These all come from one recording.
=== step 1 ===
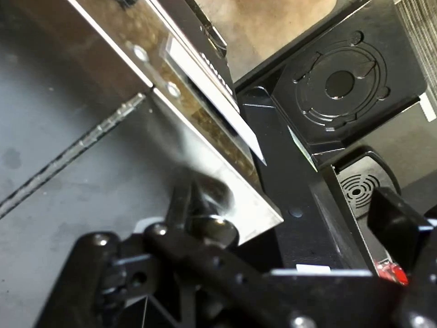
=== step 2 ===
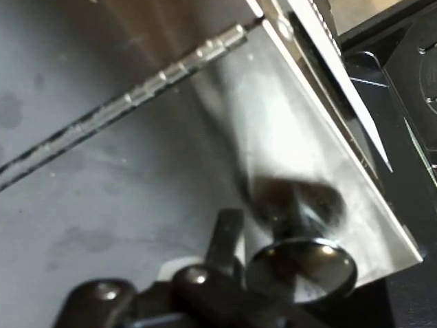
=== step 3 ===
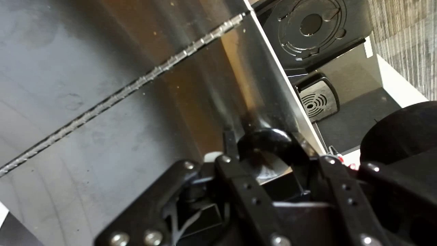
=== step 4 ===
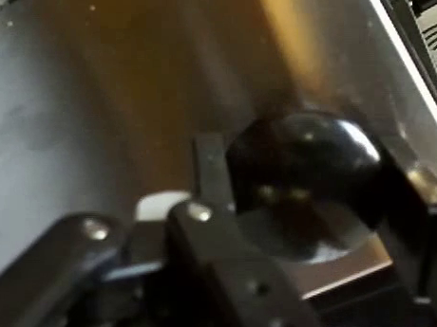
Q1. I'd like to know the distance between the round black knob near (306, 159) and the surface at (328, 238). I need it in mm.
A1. roughly 21 millimeters

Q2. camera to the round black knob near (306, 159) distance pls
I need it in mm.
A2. Somewhere near 168 millimeters.

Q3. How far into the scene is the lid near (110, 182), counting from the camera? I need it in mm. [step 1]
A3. It's roughly 168 millimeters from the lens.

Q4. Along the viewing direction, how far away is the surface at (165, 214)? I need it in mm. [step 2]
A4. Maybe 170 millimeters.

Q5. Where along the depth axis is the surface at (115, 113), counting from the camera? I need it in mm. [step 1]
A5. About 147 millimeters.

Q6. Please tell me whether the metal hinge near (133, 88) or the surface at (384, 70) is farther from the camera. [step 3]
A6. It's the surface at (384, 70).

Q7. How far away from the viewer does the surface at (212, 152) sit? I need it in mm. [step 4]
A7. Approximately 158 millimeters.

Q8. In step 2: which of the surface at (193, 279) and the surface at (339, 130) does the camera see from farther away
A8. The surface at (339, 130) is further.

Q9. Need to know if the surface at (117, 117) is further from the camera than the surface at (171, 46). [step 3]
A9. Yes.

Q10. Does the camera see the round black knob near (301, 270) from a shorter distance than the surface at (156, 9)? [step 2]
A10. No.

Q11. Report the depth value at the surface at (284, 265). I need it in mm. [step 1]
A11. Around 271 millimeters.

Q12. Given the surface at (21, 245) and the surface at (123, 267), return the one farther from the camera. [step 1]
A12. The surface at (21, 245) is deeper.

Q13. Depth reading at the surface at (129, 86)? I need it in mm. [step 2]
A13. Looks like 145 millimeters.

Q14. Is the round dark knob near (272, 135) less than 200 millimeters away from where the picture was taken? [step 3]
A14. Yes.

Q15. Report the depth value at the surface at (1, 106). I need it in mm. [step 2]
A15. The camera is 154 millimeters from the surface at (1, 106).

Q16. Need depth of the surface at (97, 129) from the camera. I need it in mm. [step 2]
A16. 154 millimeters from the camera.

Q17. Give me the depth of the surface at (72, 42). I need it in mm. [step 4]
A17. Around 188 millimeters.

